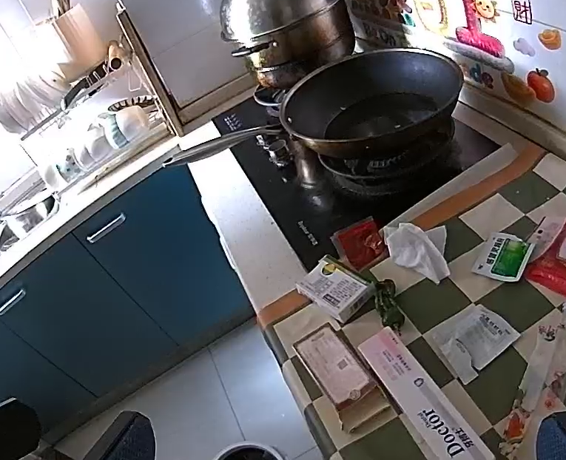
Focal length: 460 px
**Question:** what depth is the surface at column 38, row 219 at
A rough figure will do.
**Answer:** 140 cm

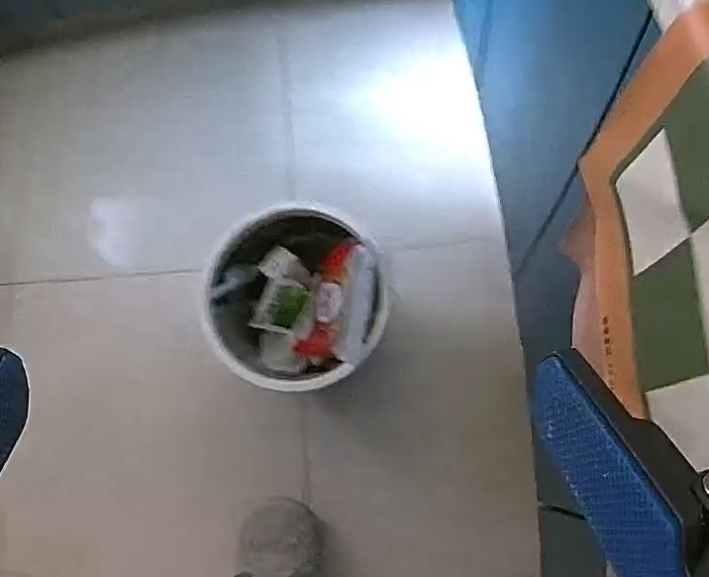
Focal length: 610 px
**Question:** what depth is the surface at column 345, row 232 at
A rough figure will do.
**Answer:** 81 cm

